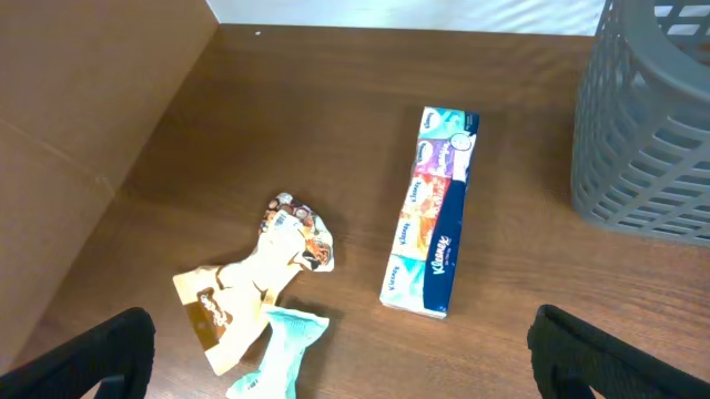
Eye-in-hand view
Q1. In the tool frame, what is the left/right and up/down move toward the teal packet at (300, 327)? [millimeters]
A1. 65 millimeters left, 244 millimeters down.

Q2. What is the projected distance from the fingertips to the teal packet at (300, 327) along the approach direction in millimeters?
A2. 239 millimeters.

